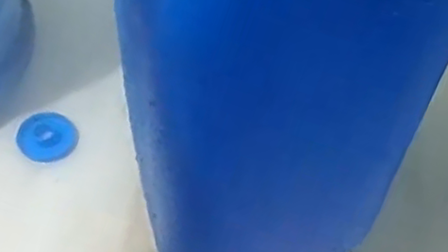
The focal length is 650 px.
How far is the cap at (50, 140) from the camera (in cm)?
66.6
